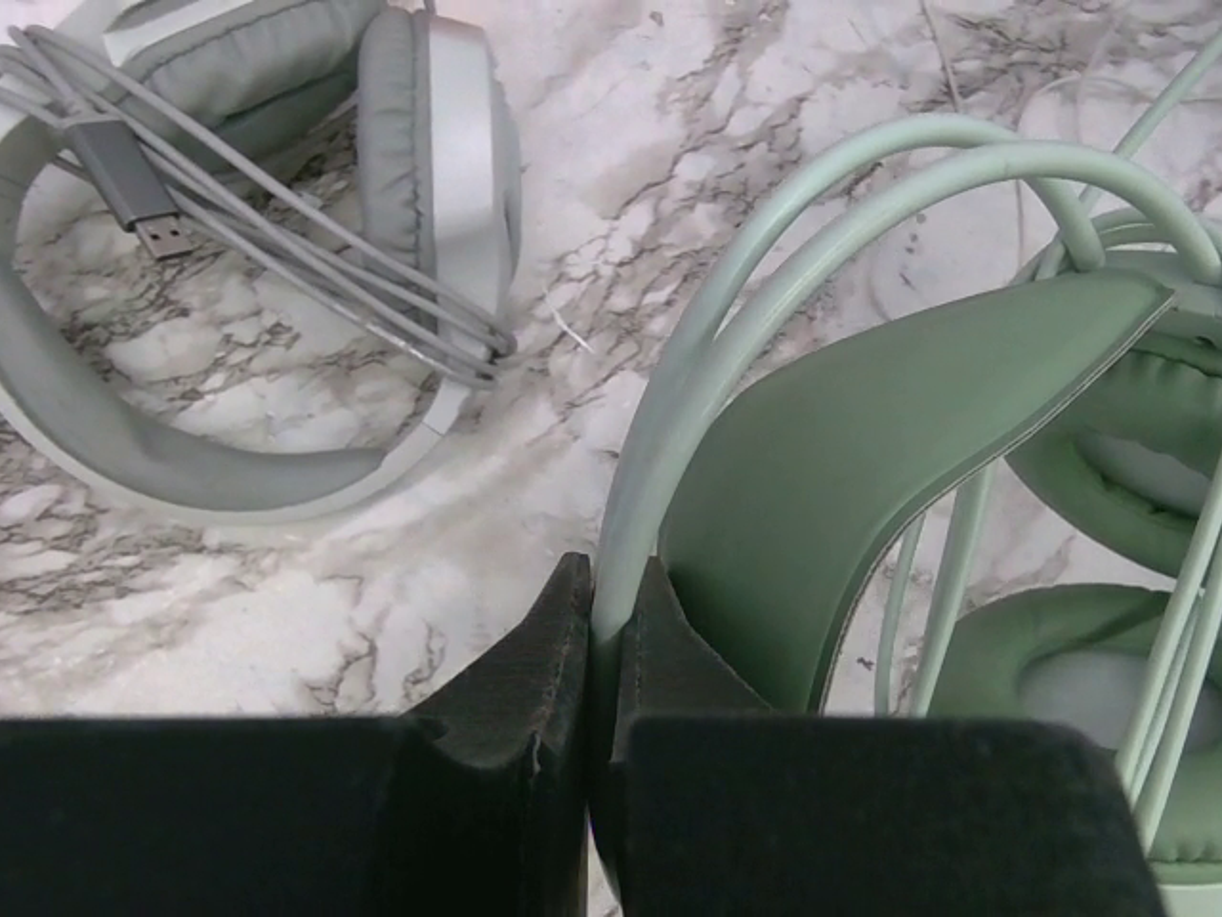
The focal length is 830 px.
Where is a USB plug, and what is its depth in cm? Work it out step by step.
Pixel: (100, 138)
Edges: (86, 117), (177, 256)
Span in pixels = sqrt((177 - 86)^2 + (256 - 117)^2) = 166 px
Actual span: about 4.8 cm
Distance from the camera = focal length * actual span / span in pixels = 830 * 4.8 / 166 = 24.0 cm
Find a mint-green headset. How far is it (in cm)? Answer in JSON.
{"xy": [1192, 405], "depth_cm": 17.7}
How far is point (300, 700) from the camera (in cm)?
33.3
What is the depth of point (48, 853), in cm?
3.1
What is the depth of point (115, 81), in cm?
24.7
